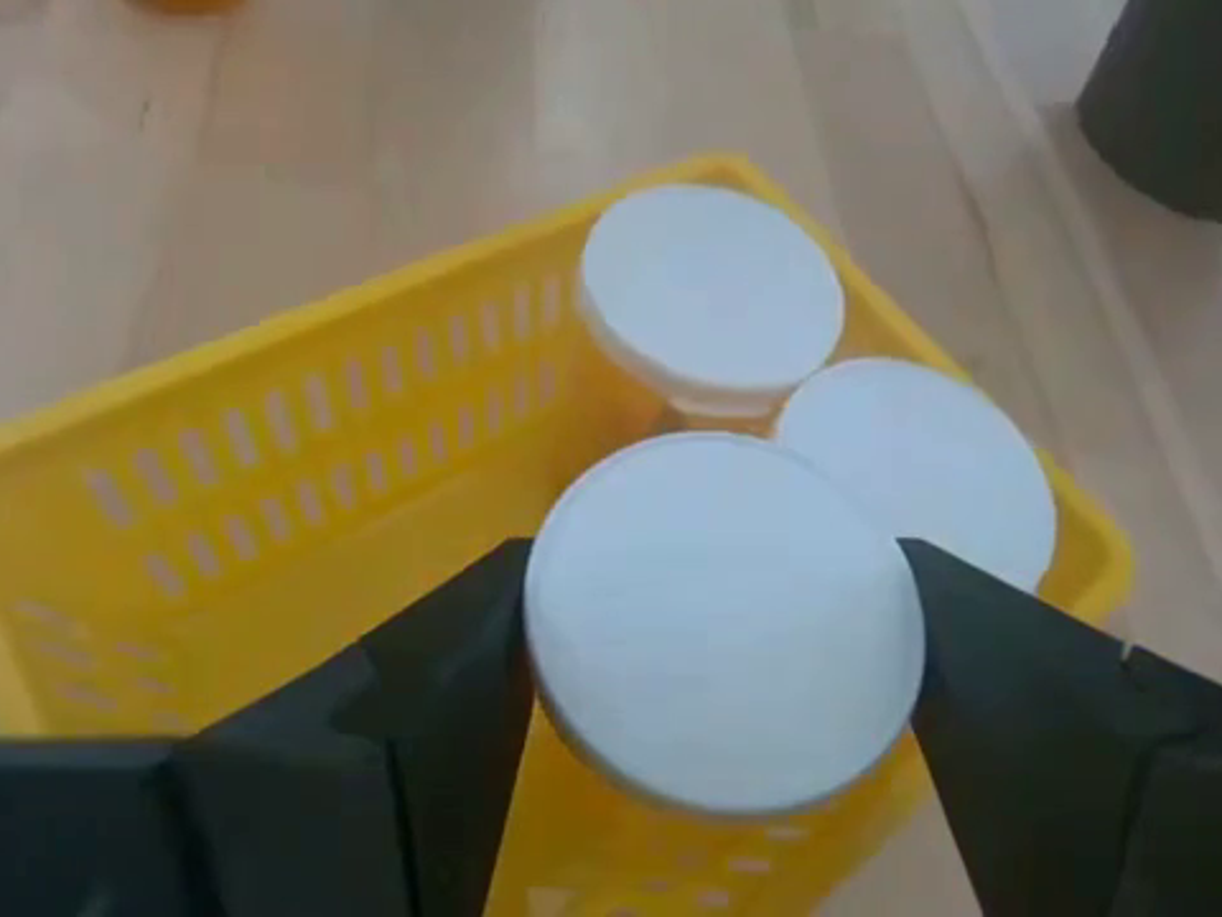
If someone blew on the basket seen at (x=176, y=533) from the side facing the middle of the photo, which way would it drift in the image, right or left?
Options: left | right

left

To reach the basket seen at (x=176, y=533) from the image centre, should the gripper move towards or away from the image's right edge?
Options: towards | away from

away from

